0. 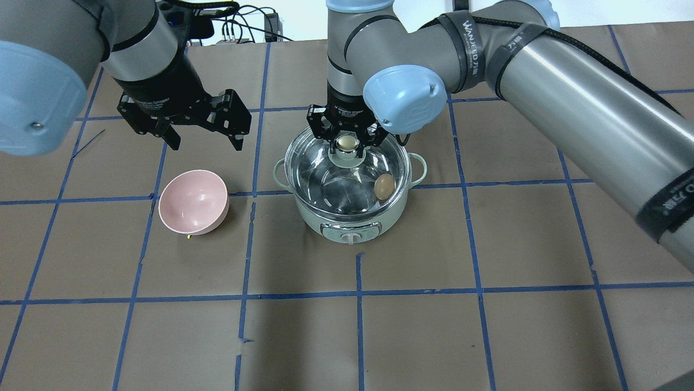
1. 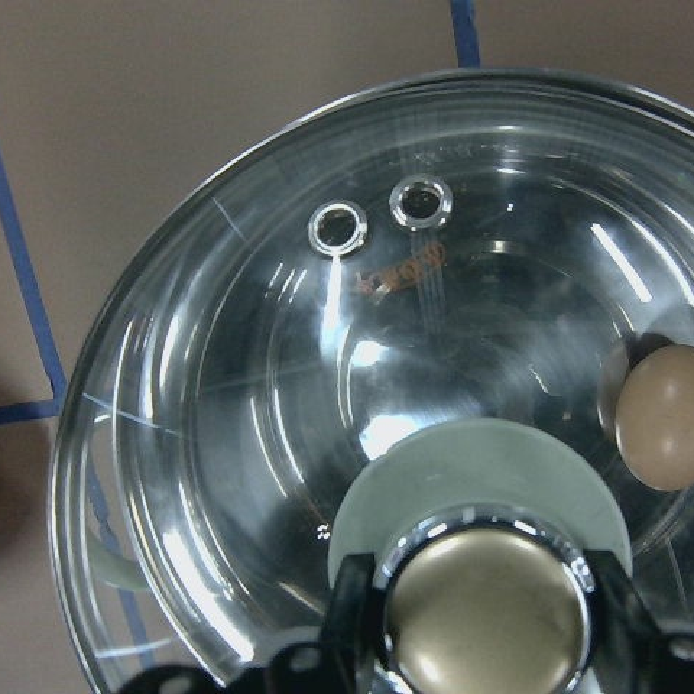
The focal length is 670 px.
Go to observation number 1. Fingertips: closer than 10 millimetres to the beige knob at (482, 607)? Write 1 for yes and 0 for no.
0

